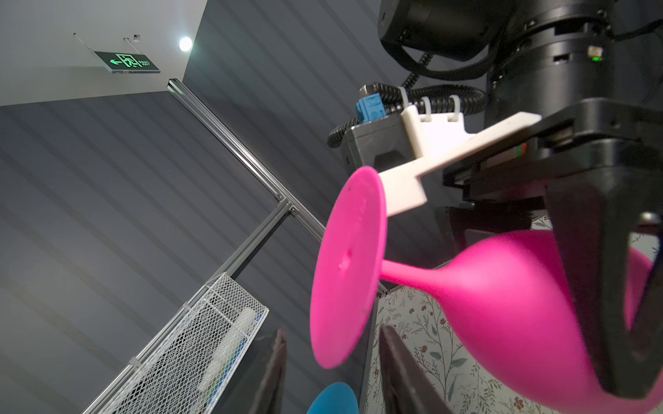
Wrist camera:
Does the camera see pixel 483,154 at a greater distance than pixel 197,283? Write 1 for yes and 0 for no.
0
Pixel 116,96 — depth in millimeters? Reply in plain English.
Pixel 116,96 has a depth from the camera of 588 mm.
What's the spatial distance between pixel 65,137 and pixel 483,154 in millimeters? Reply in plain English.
Straight-line distance, pixel 65,137 to pixel 483,154: 712 mm.
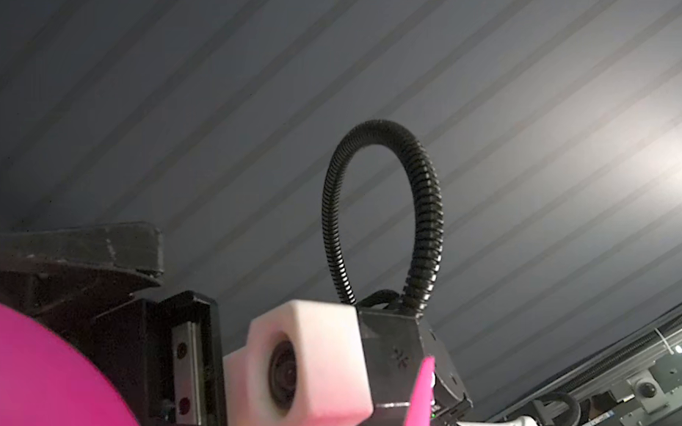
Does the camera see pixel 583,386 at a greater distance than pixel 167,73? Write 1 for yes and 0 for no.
1
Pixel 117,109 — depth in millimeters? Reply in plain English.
Pixel 117,109 has a depth from the camera of 634 mm.
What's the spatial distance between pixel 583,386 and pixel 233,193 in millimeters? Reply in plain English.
Straight-line distance, pixel 583,386 to pixel 233,193: 598 mm.
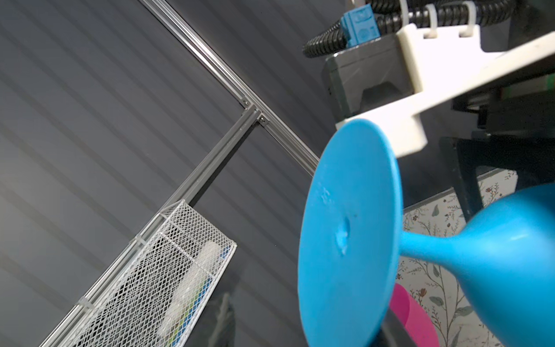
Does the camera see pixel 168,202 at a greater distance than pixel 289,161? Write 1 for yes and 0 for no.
0
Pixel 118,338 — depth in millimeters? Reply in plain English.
Pixel 118,338 has a depth from the camera of 389 mm.
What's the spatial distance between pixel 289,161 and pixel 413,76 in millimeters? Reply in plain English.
Straight-line distance, pixel 289,161 to pixel 413,76: 711 mm.
